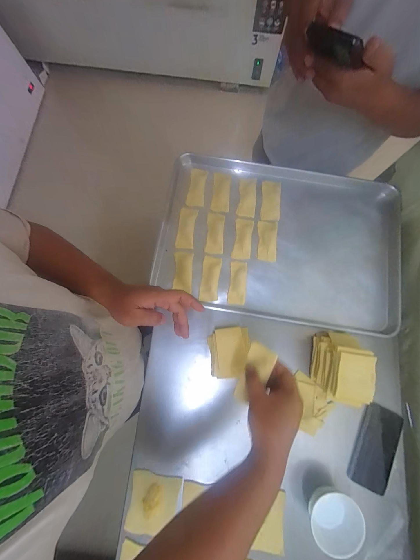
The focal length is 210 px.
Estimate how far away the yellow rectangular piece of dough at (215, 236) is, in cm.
53.8
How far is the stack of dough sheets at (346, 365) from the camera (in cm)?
44.0
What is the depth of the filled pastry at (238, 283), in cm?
51.8
